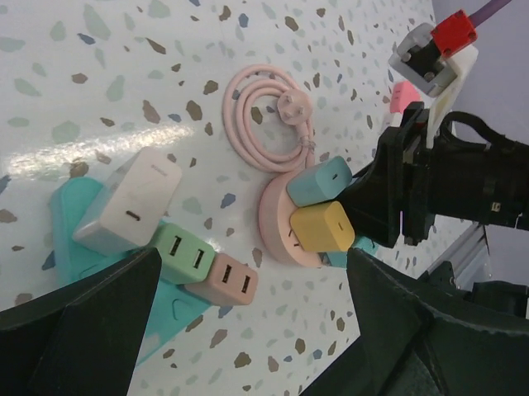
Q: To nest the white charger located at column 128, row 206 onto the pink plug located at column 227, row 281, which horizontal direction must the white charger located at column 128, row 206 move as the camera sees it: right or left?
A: right
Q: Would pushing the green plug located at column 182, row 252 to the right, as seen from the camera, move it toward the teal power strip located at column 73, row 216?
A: no
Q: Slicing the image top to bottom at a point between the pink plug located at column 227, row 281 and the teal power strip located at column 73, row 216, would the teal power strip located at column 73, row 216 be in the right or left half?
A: left
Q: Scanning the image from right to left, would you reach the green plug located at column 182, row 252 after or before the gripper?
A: after
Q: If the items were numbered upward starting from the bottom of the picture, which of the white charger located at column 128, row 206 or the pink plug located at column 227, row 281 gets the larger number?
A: the white charger
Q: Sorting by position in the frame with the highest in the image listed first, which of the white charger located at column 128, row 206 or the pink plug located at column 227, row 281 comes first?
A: the white charger
